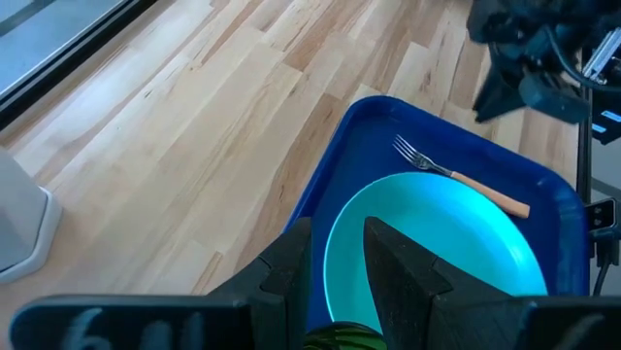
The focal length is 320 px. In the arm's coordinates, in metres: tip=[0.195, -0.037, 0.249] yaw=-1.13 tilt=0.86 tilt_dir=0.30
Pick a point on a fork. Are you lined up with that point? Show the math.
Fork: at (514, 207)
Spot straight below the gripper: (284, 311)
Gap right in the picture ~ 0.302 m
Gap up in the picture ~ 0.129 m
Picture right, in the arm's axes = (cos(yaw), sin(yaw)) = (cos(-1.13), sin(-1.13)) = (0.427, -0.904)
Picture up, in the arm's axes = (-sin(yaw), cos(yaw)) = (0.904, 0.427)
Move = gap right * picture right + gap up * picture up = 0.302 * (0.427, -0.904) + 0.129 * (0.904, 0.427) = (0.246, -0.218) m
Target = tip + move = (0.195, -0.037) + (0.246, -0.218) = (0.441, -0.255) m
Distance to move = sqrt(0.246**2 + (-0.218)**2) = 0.329 m
Lined up (within 0.02 m)? 0.329 >= 0.02, so no
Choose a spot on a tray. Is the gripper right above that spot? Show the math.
Tray: at (361, 159)
Spot straight below the gripper: (284, 311)
Gap right in the picture ~ 0.099 m
Gap up in the picture ~ 0.196 m
Picture right, in the arm's axes = (cos(yaw), sin(yaw)) = (cos(-1.13), sin(-1.13)) = (0.427, -0.904)
Picture up, in the arm's axes = (-sin(yaw), cos(yaw)) = (0.904, 0.427)
Move = gap right * picture right + gap up * picture up = 0.099 * (0.427, -0.904) + 0.196 * (0.904, 0.427) = (0.219, -0.006) m
Target = tip + move = (0.195, -0.037) + (0.219, -0.006) = (0.414, -0.043) m
Distance to move = sqrt(0.219**2 + (-0.006)**2) = 0.219 m
Lined up (within 0.02 m)? 0.219 >= 0.02, so no
